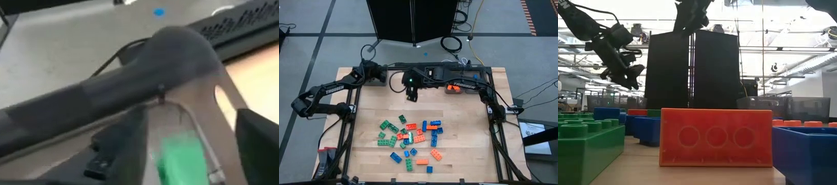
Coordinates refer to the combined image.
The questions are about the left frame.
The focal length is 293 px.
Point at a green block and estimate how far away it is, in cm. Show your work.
Location: (181, 176)
Opposite edges: (160, 182), (208, 178)
Size in pixels = sqrt((208 - 160)**2 + (182 - 178)**2) = 48 px
Real size ~ 2.3 cm
Depth = focal length * real size / size in pixels = 293 * 2.3 / 48 = 14.0 cm
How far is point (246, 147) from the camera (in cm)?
9.6
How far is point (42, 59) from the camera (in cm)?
124.1
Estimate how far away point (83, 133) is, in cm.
22.6
